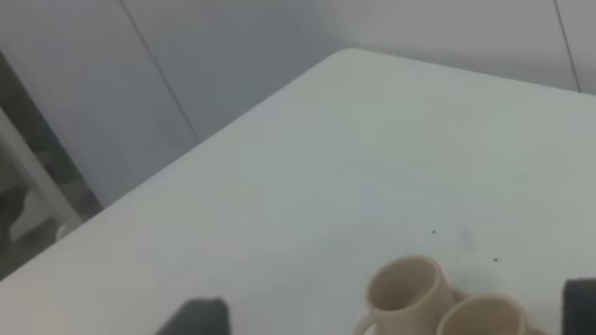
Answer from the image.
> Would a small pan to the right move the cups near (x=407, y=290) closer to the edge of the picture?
no
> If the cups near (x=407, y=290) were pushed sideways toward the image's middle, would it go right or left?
left
